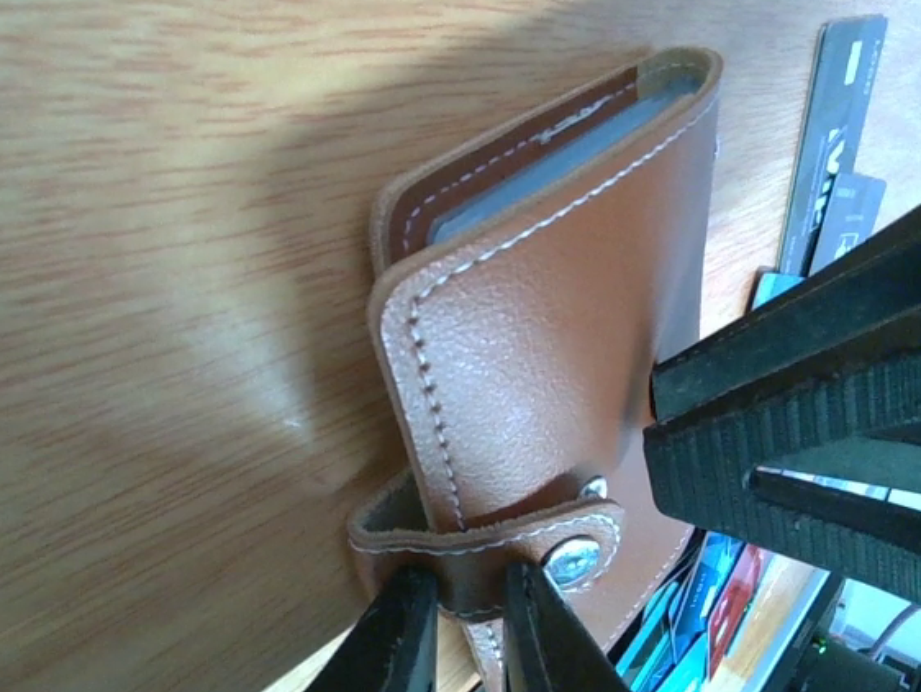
fingertip closer (the black VIP card at 849,46 or the card holder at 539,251)	The card holder.
